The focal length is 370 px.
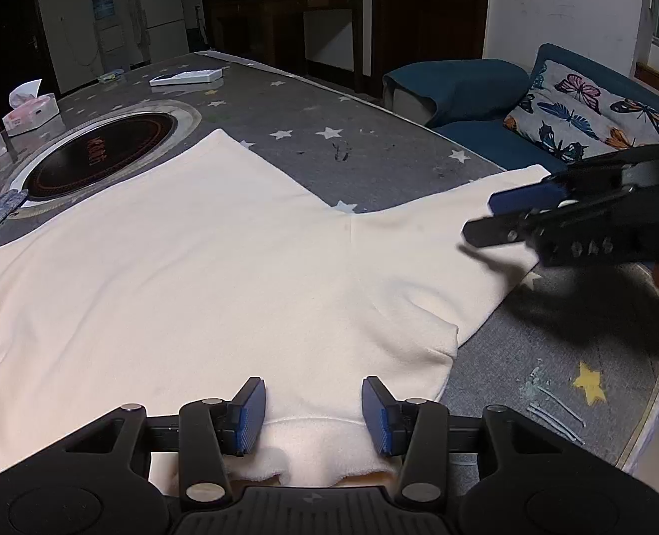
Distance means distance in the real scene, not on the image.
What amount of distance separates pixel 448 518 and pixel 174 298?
18.6 cm

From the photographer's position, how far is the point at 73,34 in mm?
2918

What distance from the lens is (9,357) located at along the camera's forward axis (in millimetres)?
161

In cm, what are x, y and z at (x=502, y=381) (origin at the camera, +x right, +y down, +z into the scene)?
(8.9, 5.7, 16.7)

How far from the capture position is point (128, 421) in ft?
0.255

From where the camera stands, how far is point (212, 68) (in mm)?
673

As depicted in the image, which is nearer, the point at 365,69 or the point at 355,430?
the point at 355,430

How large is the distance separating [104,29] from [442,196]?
15.845 feet

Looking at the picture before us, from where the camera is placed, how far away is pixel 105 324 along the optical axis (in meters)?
0.184

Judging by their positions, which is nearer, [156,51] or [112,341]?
[112,341]

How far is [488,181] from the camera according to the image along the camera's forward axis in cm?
29.5

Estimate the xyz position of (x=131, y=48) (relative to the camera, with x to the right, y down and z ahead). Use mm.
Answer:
(-2327, -2722, 3421)

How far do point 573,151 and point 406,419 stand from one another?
1.325 m

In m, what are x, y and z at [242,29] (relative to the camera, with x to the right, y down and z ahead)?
(-0.863, -2.511, 3.201)

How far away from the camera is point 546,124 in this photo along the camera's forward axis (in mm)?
1102

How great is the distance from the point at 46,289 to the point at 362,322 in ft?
0.718

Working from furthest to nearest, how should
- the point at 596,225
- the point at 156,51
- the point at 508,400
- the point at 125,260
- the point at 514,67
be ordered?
1. the point at 156,51
2. the point at 514,67
3. the point at 125,260
4. the point at 508,400
5. the point at 596,225

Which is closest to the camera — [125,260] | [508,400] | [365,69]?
[508,400]

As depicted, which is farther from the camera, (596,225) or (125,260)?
(125,260)

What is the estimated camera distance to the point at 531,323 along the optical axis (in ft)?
0.639

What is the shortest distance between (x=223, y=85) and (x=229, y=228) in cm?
42.9

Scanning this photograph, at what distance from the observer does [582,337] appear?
185 mm

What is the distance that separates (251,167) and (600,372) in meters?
0.300
